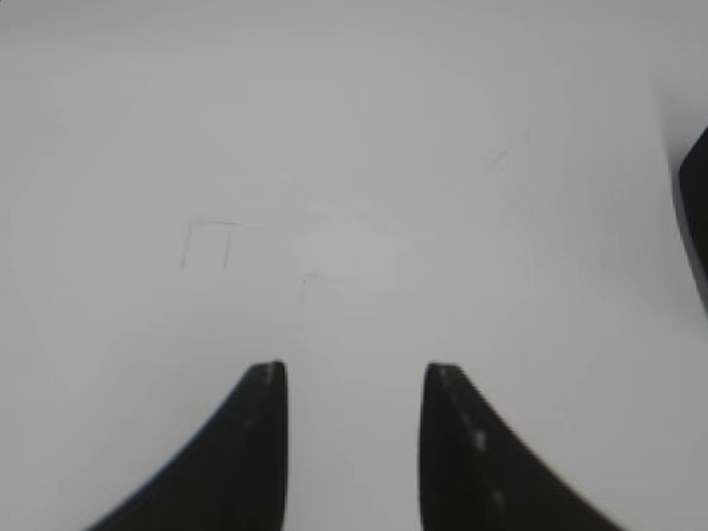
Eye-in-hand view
Q: Judging from the image, how far is pixel (447, 525) from pixel (279, 500) in centimetres?
A: Estimated: 2.7 cm.
Q: Which has the larger depth value, pixel (447, 525) or pixel (42, 516)?
A: Looks like pixel (42, 516).
Q: closer to camera: pixel (391, 449) or pixel (158, 496)?
A: I'd say pixel (158, 496).
